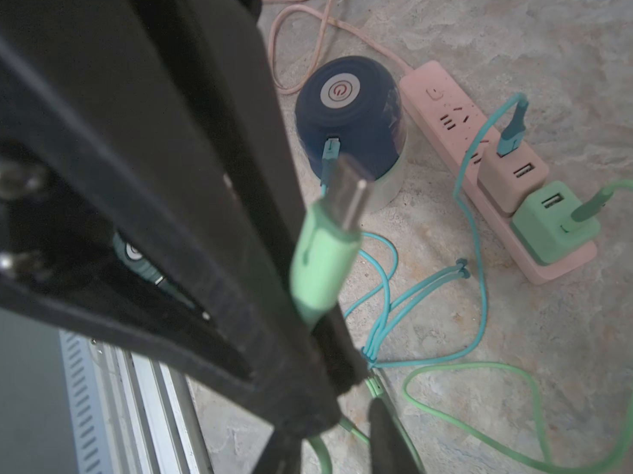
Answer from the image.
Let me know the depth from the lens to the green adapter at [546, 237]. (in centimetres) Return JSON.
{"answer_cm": 18.3}
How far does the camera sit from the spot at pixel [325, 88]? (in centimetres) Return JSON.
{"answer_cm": 22.1}
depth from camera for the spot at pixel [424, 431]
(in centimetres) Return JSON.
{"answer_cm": 22.4}
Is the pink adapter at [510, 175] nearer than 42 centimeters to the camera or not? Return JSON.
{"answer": true}
